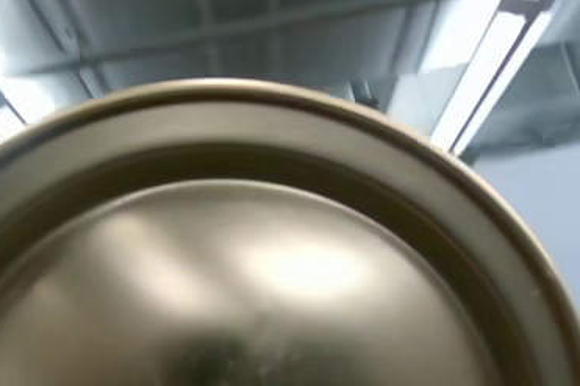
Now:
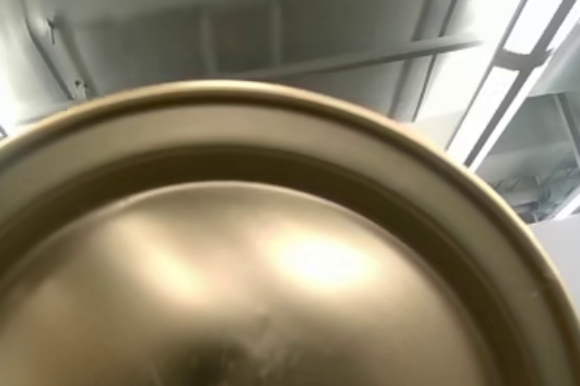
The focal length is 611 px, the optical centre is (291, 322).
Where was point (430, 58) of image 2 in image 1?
[434, 3]
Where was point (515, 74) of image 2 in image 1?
[521, 21]
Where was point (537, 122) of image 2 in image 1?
[542, 74]
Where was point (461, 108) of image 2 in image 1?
[466, 58]
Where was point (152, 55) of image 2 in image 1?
[145, 3]
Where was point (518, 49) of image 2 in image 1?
out of view
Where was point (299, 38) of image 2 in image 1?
out of view
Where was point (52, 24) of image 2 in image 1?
out of view
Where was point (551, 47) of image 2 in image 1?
out of view
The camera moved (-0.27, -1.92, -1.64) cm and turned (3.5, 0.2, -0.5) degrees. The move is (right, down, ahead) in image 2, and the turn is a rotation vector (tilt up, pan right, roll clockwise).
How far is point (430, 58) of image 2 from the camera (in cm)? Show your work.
Match in image 1: (434, 3)
Lens distortion: small
Corrected for the turn = (434, 3) rotated by (-3.5, -0.2, 0.5) degrees = (430, 51)
Shift in y = 51 - 58 = -7 px, too small to triangulate
Depth ≈ 238.4 cm
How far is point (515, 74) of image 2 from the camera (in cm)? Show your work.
Match in image 1: (521, 21)
Lens distortion: small
Corrected for the turn = (521, 21) rotated by (-3.5, -0.2, 0.5) degrees = (515, 68)
Shift in y = 68 - 74 = -6 px, too small to triangulate
Depth ≈ 233.9 cm
